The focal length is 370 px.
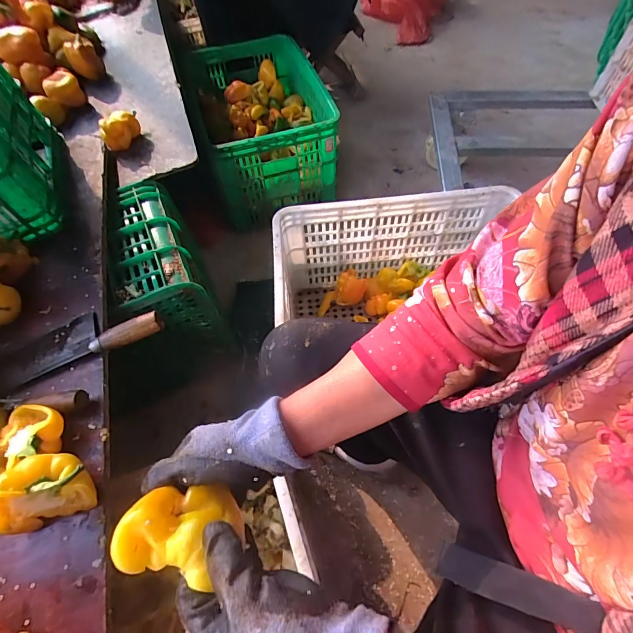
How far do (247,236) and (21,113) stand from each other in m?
0.561

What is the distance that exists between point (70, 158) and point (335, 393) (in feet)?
2.550

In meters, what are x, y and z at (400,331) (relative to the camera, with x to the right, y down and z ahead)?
(0.074, 0.013, 0.328)

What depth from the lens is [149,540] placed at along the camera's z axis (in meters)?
0.278

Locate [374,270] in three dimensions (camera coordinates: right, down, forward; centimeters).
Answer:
(15.6, -12.4, 100.3)

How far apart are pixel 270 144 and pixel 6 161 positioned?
0.555m

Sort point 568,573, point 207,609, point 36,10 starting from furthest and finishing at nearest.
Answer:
point 36,10
point 568,573
point 207,609

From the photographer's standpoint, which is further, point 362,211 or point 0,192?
point 362,211

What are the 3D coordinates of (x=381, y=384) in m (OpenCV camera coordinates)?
(0.057, 0.059, 0.323)

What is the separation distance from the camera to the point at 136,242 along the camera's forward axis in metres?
0.684

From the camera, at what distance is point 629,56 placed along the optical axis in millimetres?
932

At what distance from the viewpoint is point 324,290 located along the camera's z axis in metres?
1.028

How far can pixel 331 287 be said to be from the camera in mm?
1032

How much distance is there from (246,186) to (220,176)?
83 millimetres

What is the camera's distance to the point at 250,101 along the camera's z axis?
1.160m

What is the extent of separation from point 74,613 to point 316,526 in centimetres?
44.1

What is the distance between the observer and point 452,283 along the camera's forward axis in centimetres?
31.9

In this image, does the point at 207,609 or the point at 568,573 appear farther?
the point at 568,573

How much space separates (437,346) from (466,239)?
2.285ft

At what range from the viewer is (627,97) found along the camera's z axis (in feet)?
0.617

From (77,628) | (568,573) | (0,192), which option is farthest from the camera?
(0,192)

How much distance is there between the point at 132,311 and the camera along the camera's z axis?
0.615 metres

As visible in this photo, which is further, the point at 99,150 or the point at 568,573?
the point at 99,150
